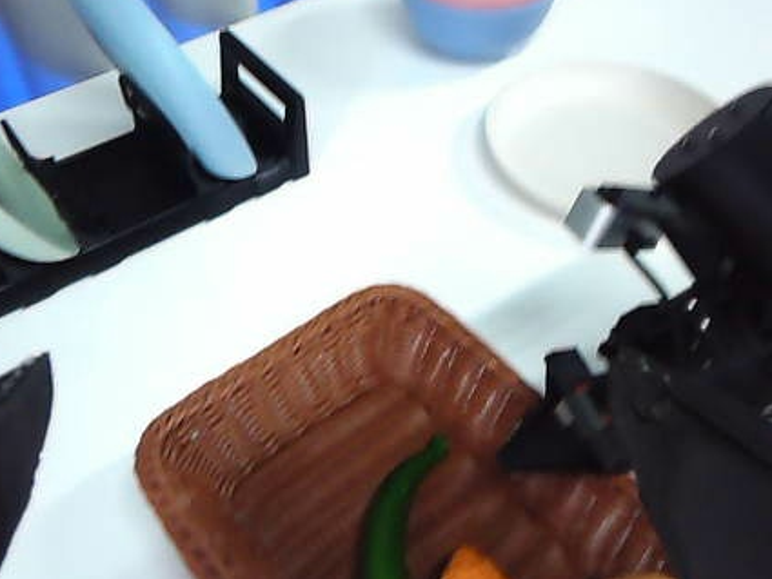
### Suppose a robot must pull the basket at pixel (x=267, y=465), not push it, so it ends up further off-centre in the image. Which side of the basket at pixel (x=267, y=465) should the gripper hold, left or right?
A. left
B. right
A.

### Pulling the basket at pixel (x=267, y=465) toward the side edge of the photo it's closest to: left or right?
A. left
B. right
A.

